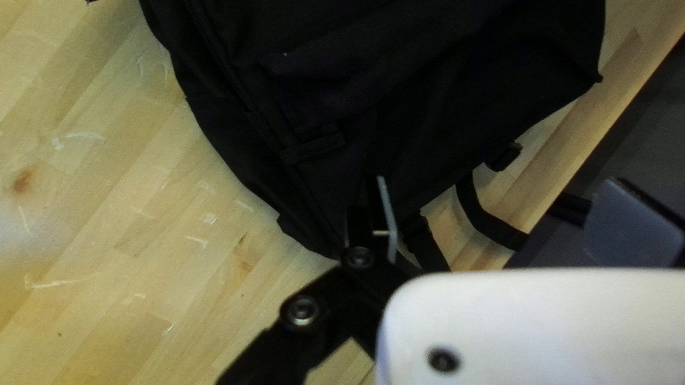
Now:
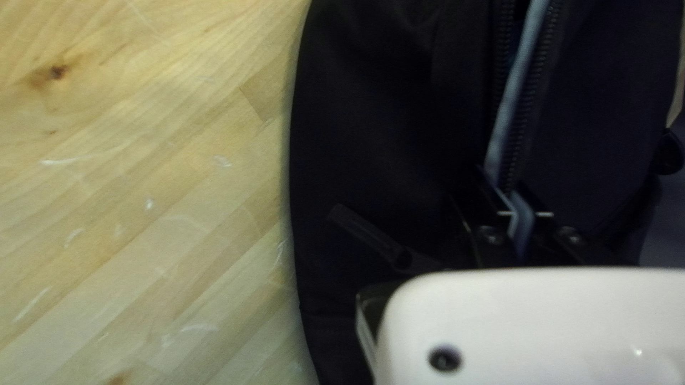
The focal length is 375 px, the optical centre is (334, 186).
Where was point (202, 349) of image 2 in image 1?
[100, 145]
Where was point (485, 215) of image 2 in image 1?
on the gripper
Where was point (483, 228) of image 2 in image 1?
on the gripper
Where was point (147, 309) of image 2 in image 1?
[29, 101]
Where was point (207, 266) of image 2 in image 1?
[71, 64]
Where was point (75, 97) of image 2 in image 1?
out of view
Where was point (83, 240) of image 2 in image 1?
out of view
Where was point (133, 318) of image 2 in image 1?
[21, 109]
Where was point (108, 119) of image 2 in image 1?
out of view
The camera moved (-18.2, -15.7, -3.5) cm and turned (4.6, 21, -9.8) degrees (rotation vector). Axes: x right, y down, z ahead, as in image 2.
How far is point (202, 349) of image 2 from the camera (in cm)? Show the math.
Same point in image 1: (100, 145)
Lens distortion: small
With the camera's turn undone = (100, 145) rotated by (-4.6, -21, 9.8) degrees = (-142, 96)
Disparity in x = -142 - 202 = -344 px
Pixels from centre = -142 - 334 = -476 px
Depth = (focal length · move right - pixels from centre · move ahead) / disparity = (375 · (-18.2) - (-476) · (-3.5)) / (-344) = (-6825 - 1666) / (-344) = -8491 / (-344) = 24.7 cm
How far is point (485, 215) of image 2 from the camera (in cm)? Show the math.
Same point in image 1: it moves with the camera, so can't triangulate
Depth ≈ 13.3 cm
